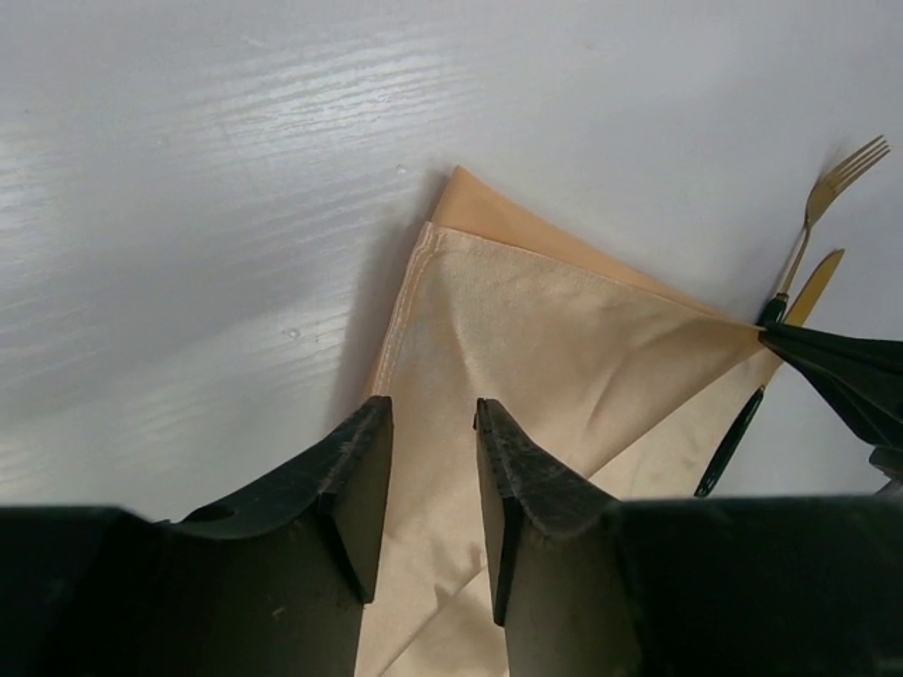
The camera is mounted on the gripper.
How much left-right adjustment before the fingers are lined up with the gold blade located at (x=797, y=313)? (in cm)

right 23.6

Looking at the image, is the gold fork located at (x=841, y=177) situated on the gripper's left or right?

right

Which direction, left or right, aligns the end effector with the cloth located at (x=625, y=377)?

right

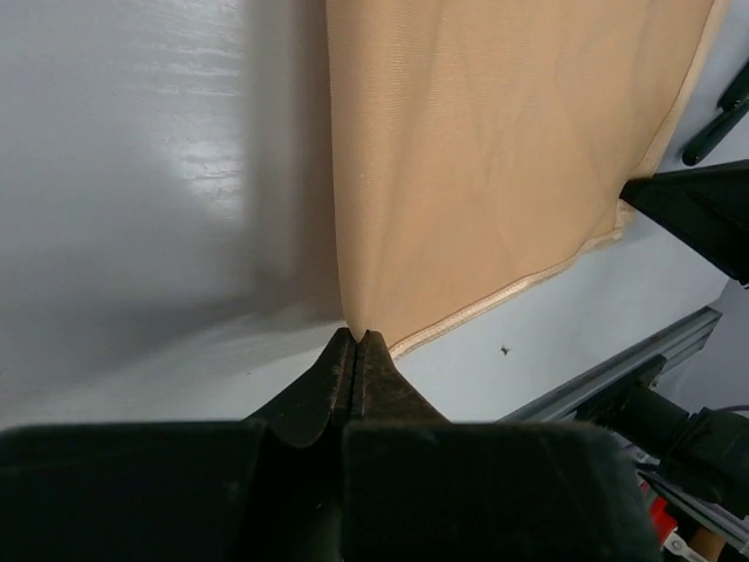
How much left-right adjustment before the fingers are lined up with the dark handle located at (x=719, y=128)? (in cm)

right 24.9

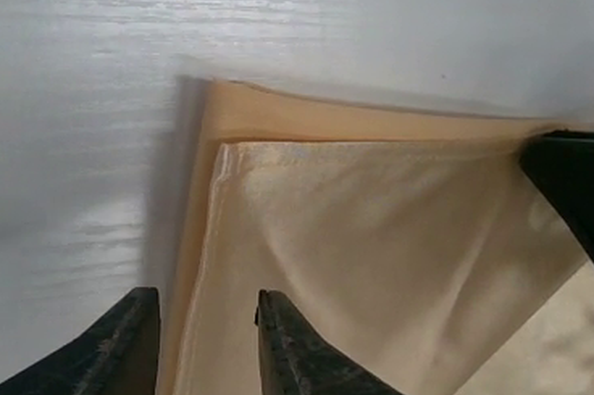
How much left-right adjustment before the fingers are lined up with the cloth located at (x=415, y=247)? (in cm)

right 7.4

